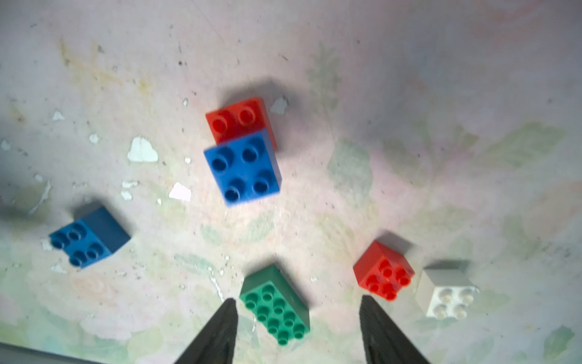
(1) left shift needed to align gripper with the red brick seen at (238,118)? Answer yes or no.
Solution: yes
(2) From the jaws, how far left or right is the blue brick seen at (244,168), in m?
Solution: left by 0.027 meters
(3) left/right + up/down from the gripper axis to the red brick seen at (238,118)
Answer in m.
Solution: left by 0.031 meters, then up by 0.070 meters
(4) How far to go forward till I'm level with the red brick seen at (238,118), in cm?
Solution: approximately 5.2 centimeters
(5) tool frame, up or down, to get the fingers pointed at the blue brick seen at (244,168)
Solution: up
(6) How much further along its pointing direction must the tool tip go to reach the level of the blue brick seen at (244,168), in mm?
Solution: approximately 38 millimeters
